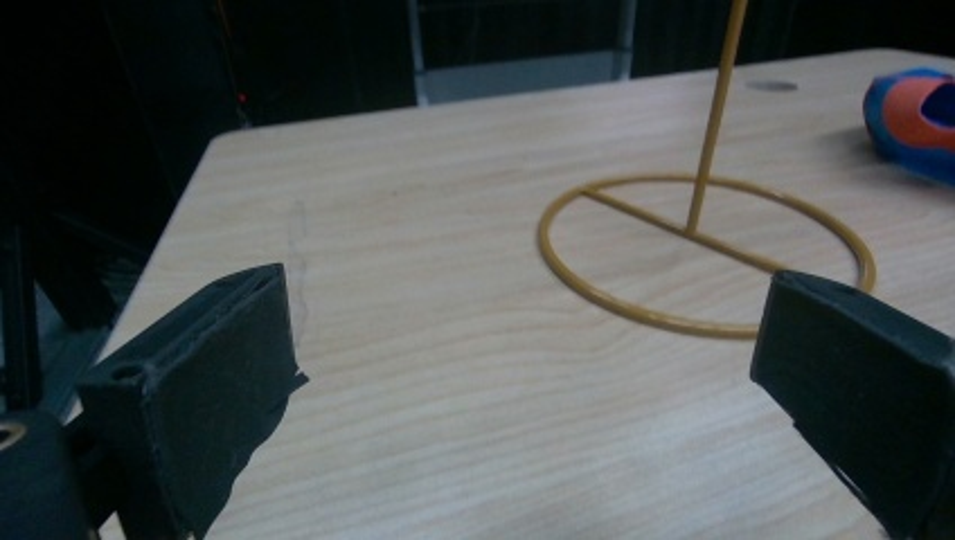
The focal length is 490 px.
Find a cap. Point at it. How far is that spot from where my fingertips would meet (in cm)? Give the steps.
Where the fingertips would meet: at (519, 302), depth ~ 11.4 cm
Cap: at (917, 124), depth ~ 29.1 cm
Forward = object depth - fingertip depth = 29.1 - 11.4 = 17.7 cm
Right of the fingertips ~ 25.4 cm
Down from the fingertips ~ -9.5 cm
Total distance = sqrt(forward**2 + right**2 + down**2) = sqrt(17.7**2 + 25.4**2 + (-9.5)**2) = 32.4 cm
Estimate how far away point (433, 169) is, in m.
0.360
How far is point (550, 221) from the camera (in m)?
0.282
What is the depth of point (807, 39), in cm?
134.3
